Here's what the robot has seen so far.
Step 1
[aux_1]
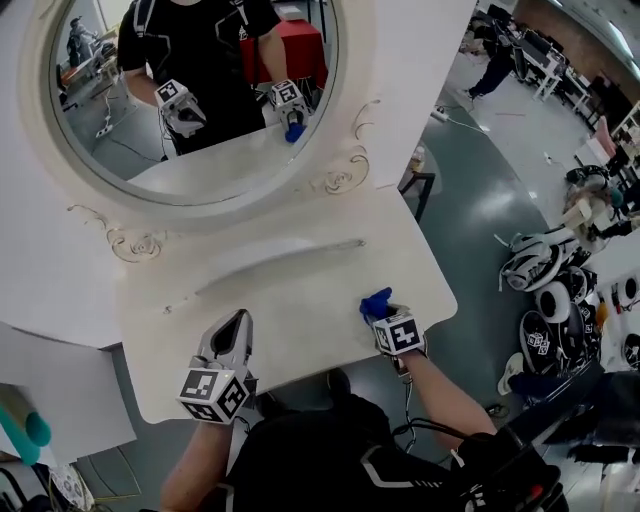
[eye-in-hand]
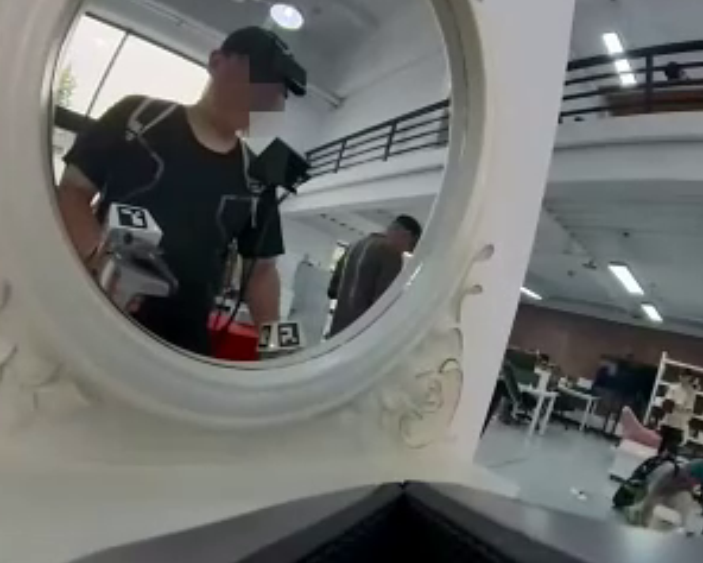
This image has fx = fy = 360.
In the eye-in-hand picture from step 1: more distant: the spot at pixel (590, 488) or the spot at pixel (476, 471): the spot at pixel (590, 488)
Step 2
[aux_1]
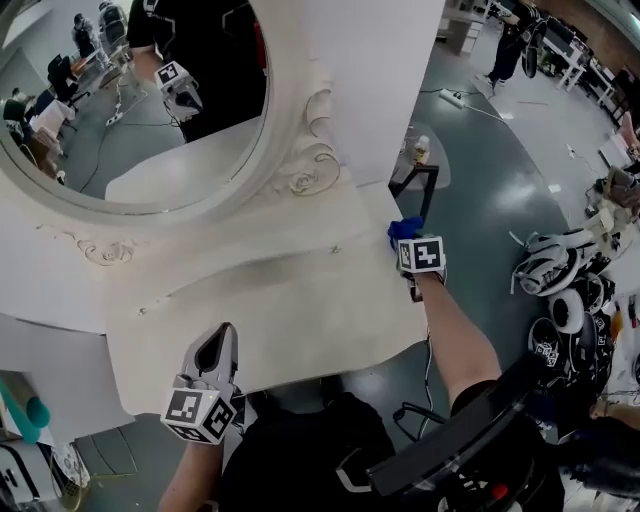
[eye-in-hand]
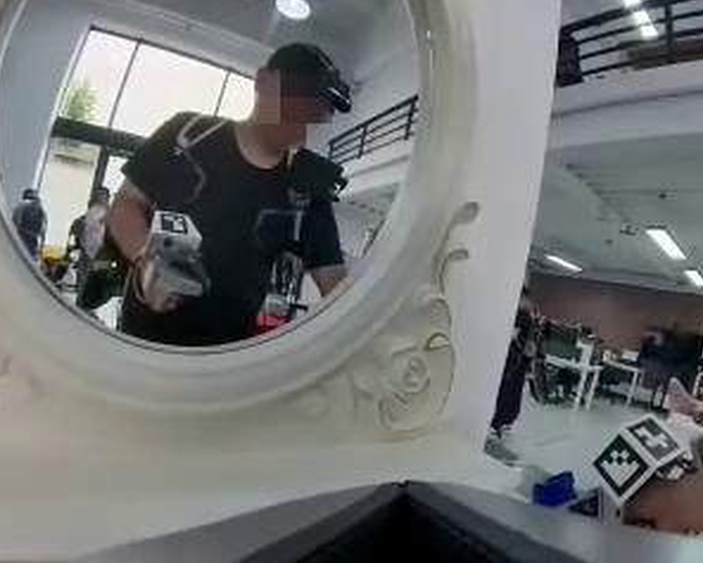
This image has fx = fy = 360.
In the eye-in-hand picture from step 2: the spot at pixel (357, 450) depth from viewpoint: 0.40 meters
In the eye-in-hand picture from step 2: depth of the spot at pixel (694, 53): 1.62 meters
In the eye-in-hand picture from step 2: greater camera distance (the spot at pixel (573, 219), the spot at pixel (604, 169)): the spot at pixel (573, 219)
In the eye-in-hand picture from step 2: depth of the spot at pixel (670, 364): 3.88 meters
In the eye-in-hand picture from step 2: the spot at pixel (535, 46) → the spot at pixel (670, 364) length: 5.62 meters
